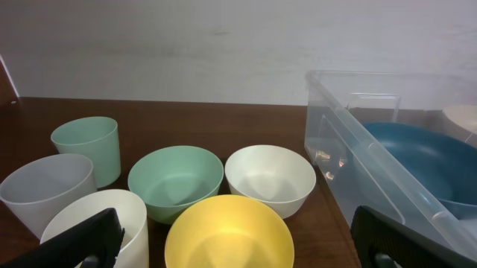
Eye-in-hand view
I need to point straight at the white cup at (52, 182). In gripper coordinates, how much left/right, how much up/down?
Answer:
21.4 cm to the left, 9.7 cm down.
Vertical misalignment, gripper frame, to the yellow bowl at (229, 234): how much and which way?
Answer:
15.7 cm down.
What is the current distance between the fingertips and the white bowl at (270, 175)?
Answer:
28.9 cm.
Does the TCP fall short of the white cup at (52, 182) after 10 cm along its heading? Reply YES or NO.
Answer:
YES.
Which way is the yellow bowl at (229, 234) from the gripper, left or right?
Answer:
Left.
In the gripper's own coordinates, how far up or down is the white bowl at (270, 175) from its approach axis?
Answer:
15.1 cm down.
